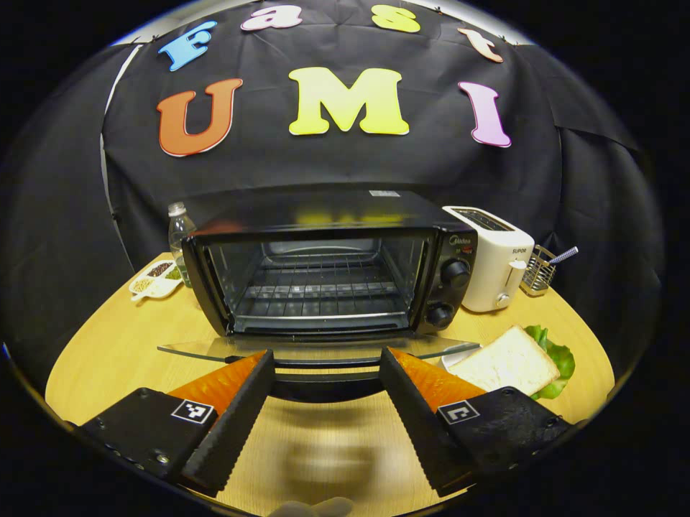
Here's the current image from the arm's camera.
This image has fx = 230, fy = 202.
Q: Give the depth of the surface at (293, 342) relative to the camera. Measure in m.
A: About 0.284 m.
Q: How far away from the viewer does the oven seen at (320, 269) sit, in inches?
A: Estimated at 16.4 in.
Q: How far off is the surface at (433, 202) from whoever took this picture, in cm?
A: Close to 65.6 cm.
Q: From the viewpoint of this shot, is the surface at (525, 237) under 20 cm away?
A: No
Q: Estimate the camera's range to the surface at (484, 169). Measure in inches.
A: That's 24.1 in.
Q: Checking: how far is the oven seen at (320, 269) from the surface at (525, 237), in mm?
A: Roughly 372 mm.
